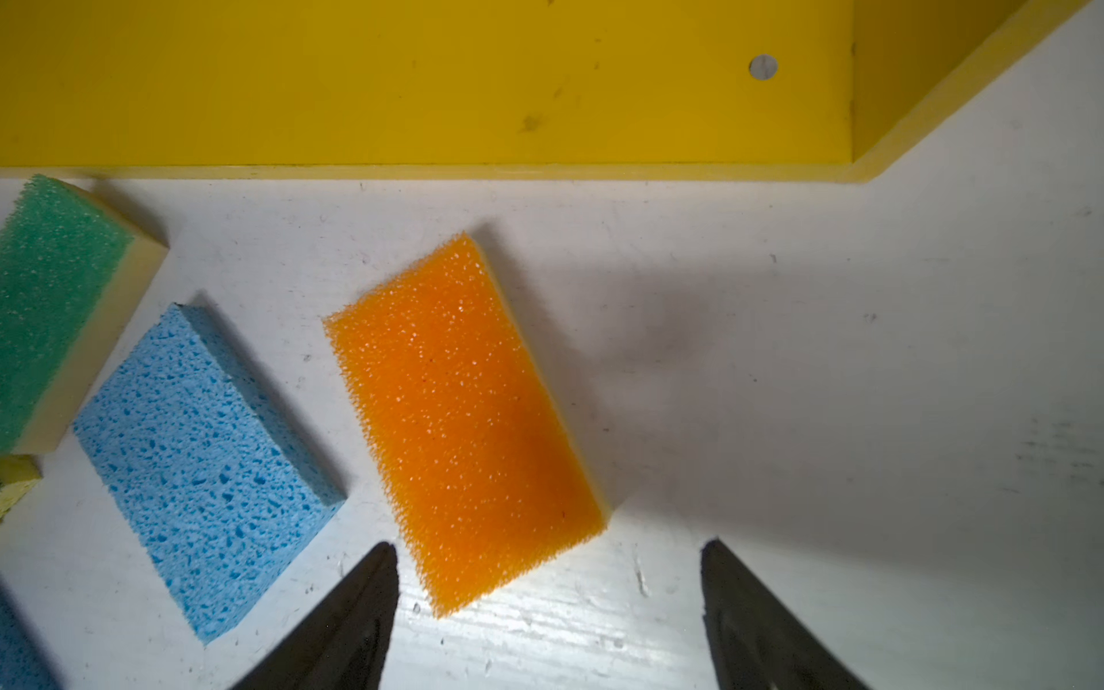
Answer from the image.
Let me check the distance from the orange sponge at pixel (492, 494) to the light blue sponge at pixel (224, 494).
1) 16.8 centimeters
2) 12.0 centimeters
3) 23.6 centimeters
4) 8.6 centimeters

2)

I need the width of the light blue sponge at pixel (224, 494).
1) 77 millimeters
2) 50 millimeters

1)

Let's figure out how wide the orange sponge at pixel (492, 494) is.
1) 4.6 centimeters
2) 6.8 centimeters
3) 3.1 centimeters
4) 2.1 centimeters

2)

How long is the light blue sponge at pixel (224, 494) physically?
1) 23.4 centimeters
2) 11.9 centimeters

2)

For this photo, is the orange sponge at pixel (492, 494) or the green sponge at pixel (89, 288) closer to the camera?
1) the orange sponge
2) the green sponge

1)

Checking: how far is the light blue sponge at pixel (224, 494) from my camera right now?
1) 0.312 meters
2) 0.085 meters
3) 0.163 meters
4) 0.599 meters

3)

